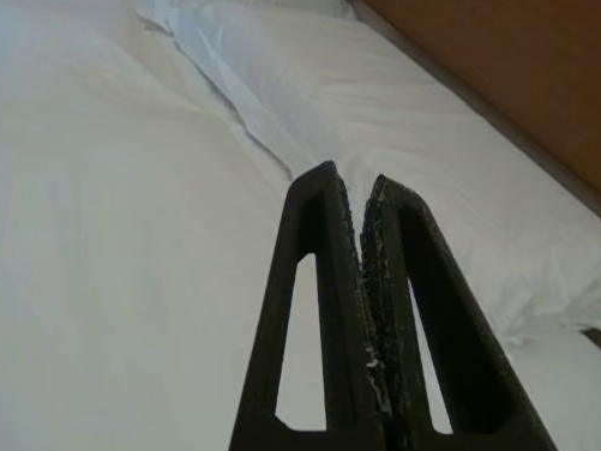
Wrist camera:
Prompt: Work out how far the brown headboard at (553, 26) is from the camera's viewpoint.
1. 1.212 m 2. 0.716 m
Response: 1

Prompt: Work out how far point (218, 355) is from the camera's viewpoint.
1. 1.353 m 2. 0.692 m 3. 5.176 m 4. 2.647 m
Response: 2

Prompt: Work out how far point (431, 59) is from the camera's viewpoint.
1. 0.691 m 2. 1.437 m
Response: 2

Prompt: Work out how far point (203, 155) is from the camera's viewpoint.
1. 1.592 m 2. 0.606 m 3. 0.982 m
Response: 3

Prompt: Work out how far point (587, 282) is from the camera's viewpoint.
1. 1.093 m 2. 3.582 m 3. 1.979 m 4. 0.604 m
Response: 1

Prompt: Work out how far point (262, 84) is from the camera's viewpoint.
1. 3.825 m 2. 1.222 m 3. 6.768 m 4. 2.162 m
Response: 2

